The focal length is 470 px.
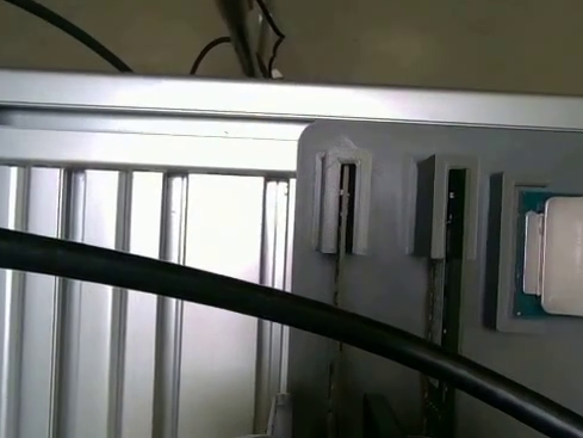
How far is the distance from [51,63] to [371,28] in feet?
2.345

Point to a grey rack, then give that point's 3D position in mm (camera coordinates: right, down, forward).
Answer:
(391, 281), at (38, 23, 176)

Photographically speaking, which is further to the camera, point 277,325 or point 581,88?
point 581,88

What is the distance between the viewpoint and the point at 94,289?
0.185 meters

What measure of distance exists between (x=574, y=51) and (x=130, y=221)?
1.188m

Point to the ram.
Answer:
(337, 300)

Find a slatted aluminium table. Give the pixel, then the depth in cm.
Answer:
[130, 335], 18.5 cm

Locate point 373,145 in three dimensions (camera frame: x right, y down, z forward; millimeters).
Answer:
(31, -28, 178)

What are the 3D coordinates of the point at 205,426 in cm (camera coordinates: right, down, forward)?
(-3.4, 8.2, 18.3)

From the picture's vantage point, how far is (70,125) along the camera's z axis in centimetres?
18.8

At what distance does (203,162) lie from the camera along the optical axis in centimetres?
18.5

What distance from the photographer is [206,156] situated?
0.185 m

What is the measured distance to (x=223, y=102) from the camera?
7.31 inches

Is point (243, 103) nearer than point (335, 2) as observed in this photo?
Yes

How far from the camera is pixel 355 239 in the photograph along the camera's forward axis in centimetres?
15.4

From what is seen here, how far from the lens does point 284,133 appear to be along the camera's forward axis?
0.615ft

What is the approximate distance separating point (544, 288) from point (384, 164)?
7.2 centimetres

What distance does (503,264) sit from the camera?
0.547ft

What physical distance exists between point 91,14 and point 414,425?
1.147m

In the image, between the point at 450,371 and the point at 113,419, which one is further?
the point at 113,419

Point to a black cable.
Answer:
[214,291]
